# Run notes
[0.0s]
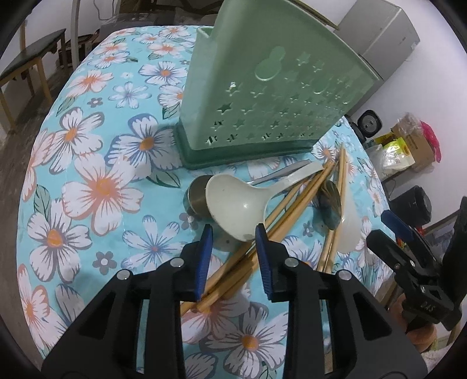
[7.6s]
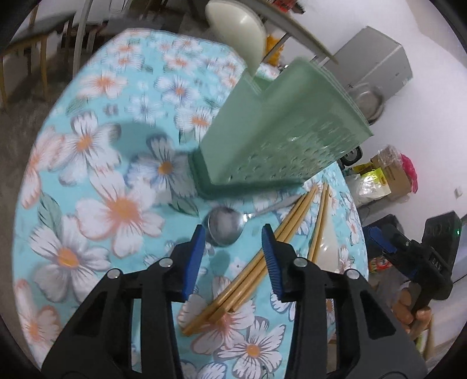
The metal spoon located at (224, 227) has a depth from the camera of 15.1 cm.
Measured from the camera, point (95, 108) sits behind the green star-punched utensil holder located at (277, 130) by 2.1 cm.
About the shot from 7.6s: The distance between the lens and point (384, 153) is 128.8 cm.
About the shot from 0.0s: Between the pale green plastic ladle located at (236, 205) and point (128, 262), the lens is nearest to point (128, 262).
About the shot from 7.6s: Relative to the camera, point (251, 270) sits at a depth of 14.9 cm.
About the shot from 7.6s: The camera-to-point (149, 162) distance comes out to 14.5 cm.
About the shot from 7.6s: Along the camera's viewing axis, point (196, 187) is 16.3 cm out.
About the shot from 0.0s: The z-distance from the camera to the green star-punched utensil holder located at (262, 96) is 10.8 cm.
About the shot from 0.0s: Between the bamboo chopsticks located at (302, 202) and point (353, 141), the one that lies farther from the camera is point (353, 141).
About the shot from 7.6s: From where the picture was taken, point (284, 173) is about 19.1 cm away.
